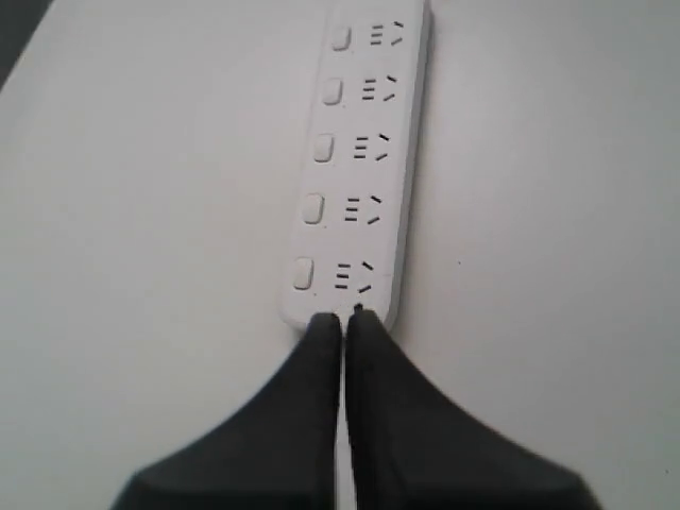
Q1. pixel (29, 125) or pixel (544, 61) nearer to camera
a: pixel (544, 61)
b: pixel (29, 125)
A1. a: pixel (544, 61)

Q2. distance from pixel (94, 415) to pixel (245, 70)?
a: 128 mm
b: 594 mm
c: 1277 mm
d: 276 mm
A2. d: 276 mm

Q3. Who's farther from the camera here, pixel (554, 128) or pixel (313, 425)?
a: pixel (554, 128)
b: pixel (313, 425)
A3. a: pixel (554, 128)

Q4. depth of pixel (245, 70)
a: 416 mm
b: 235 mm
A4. a: 416 mm

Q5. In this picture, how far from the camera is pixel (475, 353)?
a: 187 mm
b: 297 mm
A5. b: 297 mm

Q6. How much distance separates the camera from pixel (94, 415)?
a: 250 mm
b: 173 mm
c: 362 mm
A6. c: 362 mm

